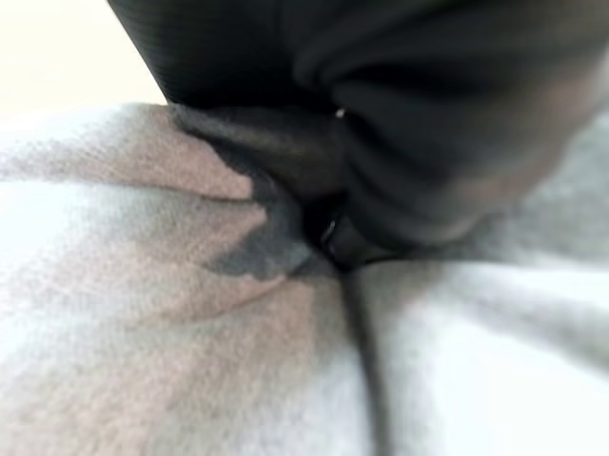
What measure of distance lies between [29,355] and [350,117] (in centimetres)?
8.7

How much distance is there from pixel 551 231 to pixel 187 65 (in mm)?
105

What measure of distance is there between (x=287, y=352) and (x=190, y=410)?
0.034m

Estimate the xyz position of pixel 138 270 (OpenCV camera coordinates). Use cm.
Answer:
(-4.2, 0.6, 7.3)

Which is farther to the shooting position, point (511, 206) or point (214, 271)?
point (511, 206)

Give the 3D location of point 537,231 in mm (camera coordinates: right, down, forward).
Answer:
(70, -5, 92)

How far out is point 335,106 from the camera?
7.5 centimetres

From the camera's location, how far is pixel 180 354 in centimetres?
7.3

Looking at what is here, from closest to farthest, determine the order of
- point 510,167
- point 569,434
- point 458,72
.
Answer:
point 458,72
point 510,167
point 569,434

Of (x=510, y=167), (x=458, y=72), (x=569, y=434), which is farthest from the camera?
(x=569, y=434)

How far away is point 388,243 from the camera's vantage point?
7.8 centimetres

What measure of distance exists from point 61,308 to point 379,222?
0.256ft

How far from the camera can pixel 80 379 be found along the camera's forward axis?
67 millimetres

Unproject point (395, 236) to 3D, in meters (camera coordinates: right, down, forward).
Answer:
(0.022, -0.003, 0.077)

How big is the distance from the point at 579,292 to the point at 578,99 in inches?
2.70

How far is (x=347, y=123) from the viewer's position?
0.066 meters

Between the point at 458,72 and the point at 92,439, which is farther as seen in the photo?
the point at 92,439

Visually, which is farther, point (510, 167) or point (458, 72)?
point (510, 167)

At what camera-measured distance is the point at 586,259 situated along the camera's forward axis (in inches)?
3.26

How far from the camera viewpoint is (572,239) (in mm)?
74

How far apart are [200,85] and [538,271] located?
0.380ft

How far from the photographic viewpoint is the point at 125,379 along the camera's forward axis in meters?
0.070

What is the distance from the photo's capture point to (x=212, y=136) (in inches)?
3.03
